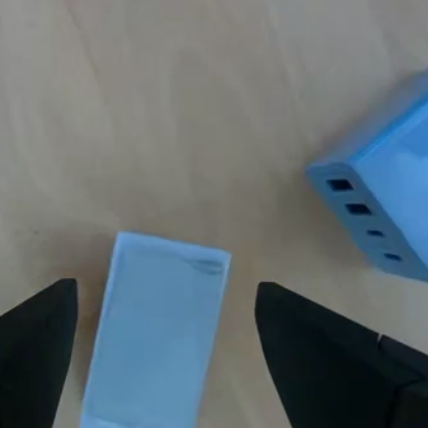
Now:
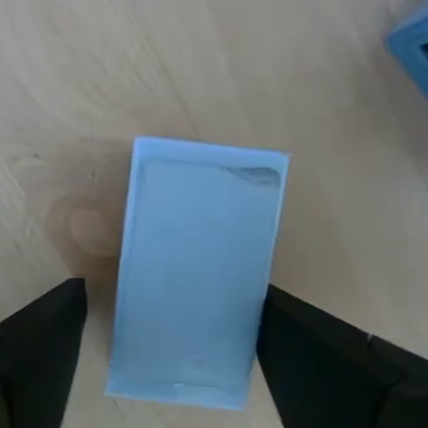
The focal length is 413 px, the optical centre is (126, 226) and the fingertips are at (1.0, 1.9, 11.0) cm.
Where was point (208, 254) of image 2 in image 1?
[168, 326]
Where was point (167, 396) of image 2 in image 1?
out of view
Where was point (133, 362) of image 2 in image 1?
[104, 405]
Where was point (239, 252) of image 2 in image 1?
[191, 325]
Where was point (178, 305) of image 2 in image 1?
[141, 365]
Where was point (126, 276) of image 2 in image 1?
[102, 344]
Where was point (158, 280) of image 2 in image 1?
[127, 345]
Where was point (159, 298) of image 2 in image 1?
[127, 359]
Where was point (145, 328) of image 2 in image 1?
[114, 381]
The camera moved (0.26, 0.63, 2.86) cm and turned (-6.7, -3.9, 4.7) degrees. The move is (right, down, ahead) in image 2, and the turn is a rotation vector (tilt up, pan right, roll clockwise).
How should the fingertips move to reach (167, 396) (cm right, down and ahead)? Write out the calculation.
Match in image 1: out of view, so can't triangulate
Depth by eye ≈ 9.5 cm
Right of the camera = (x − centre x) × depth / focal length = (167 − 126) × 9.5 / 413 = 0.9 cm
Down from the camera = (y − centre y) × depth / focal length = (396 − 226) × 9.5 / 413 = 3.9 cm
Offset = (right, down, depth) − fingertips = (0.9, 3.9, 9.5) − (1.0, 1.9, 11.0) = (-0.1, 2.0, -1.5) cm
Would the fingertips close on that exact spot? maybe
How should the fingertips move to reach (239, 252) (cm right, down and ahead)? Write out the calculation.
Match in image 1: (191, 325)
Lens distortion: small
With the camera's turn undone = (191, 325) rotated by (6.7, 3.9, -4.7) degrees = (224, 269)
Disparity in y = 269 − 252 = 17 px
Pixels from centre = 269 − 226 = 43 px
Depth = (focal length × move down − pixels from centre × move ahead) / disparity = (413 × 0.63 − 43 × 2.86) / 17 = (260.19 − 122.98) / 17 = 137.21 / 17 = 8.1 cm
Right of the camera = (x − centre x) × depth / focal length = (239 − 126) × 8.1 / 413 = 2.2 cm
Down from the camera = (y − centre y) × depth / focal length = (252 − 226) × 8.1 / 413 = 0.5 cm
Offset = (right, down, depth) − fingertips = (2.2, 0.5, 8.1) − (1.0, 1.9, 11.0) = (1.2, -1.4, -2.9) cm
Would the fingertips close on that exact spot? no
